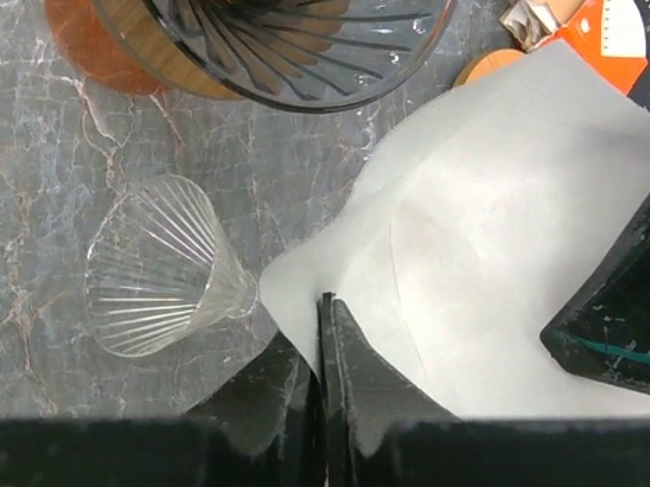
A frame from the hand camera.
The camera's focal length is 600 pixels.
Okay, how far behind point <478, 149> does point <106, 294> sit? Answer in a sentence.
Subtracting the depth of point <478, 149> from that of point <106, 294> gives 17.9 cm.

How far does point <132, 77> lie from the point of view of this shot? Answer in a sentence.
Judging by eye, point <132, 77> is 32.0 cm from the camera.

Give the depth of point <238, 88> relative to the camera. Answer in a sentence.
The z-distance from the camera to point <238, 88> is 15.9 cm.

